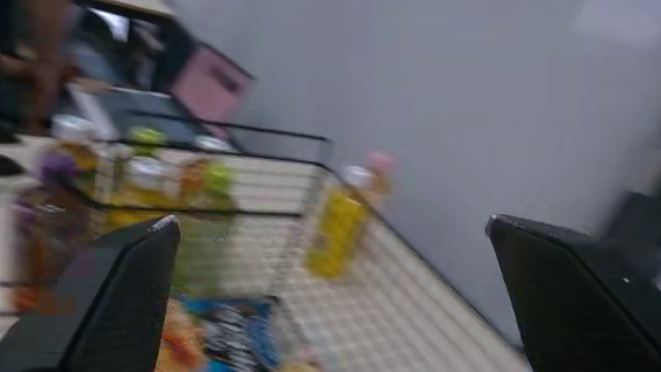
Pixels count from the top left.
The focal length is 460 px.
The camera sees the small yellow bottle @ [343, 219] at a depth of 593 mm.
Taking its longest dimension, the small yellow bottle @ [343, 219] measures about 154 mm.
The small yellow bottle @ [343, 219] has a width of 56 mm.
